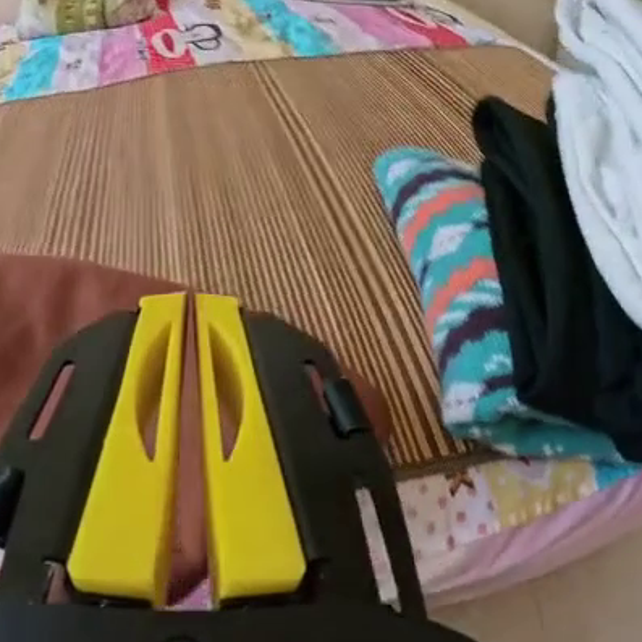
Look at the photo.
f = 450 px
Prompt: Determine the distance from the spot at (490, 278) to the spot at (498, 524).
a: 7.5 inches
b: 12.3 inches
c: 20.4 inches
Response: a

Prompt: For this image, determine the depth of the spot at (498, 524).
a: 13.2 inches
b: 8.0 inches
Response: a

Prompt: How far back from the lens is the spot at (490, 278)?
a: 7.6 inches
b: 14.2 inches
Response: b

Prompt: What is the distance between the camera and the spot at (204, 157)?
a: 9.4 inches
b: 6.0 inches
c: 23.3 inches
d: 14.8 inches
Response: c

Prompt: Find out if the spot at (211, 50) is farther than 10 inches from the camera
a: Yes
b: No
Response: a

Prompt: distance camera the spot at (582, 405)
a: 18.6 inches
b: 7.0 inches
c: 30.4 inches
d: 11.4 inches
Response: d

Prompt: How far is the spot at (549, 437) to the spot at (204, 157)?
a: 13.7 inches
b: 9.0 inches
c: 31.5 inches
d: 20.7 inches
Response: d

